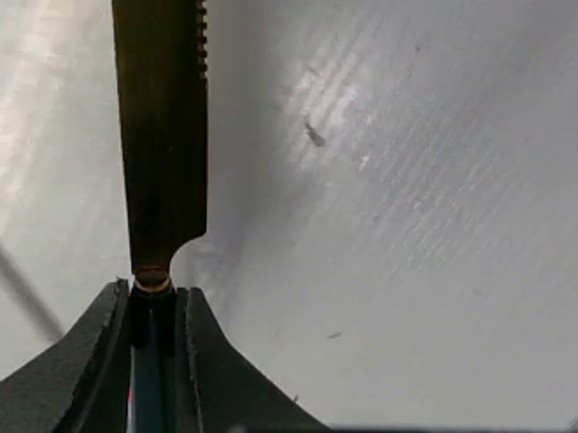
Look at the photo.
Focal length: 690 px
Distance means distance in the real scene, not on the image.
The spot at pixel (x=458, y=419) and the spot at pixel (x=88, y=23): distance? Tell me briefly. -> About 14.9 centimetres.
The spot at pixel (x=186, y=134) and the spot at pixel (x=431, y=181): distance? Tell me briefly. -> About 7.1 centimetres.
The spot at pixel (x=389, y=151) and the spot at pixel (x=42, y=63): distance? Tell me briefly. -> About 8.3 centimetres.
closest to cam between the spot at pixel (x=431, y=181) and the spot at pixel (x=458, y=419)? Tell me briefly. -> Closer: the spot at pixel (x=431, y=181)
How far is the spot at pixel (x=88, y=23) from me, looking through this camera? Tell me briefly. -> Close to 14.6 centimetres.
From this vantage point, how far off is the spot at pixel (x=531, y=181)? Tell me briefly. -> 17.2 centimetres.
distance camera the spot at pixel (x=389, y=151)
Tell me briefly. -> About 16.6 centimetres.
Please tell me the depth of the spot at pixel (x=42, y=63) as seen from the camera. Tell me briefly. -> Roughly 14.9 centimetres.
